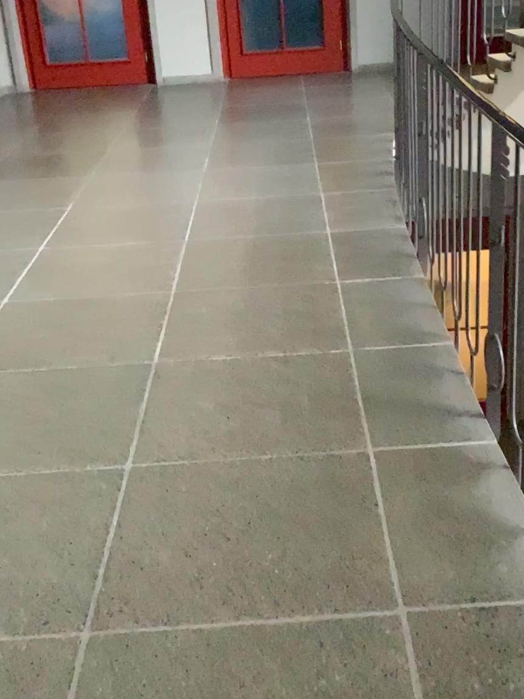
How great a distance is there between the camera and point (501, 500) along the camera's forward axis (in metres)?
2.50

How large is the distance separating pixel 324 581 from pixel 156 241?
2.64m

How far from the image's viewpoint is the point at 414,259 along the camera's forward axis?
4.06m

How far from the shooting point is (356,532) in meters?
2.42

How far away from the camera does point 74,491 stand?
8.75ft

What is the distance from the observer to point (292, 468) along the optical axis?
2.71 meters

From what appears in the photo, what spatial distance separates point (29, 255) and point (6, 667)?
8.94ft

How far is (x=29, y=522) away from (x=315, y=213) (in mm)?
2678

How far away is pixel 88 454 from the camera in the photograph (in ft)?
9.32

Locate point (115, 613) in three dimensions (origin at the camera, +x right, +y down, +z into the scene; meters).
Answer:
(-0.32, 0.59, 2.21)

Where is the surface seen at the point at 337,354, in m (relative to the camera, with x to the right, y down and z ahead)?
(0.27, 0.02, 3.35)

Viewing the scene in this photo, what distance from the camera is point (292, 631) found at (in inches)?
83.1

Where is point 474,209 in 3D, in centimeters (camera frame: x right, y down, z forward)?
(66, -43, 292)

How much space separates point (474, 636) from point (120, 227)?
3221 mm

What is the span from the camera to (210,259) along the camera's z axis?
4.31 m

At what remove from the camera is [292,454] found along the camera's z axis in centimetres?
277
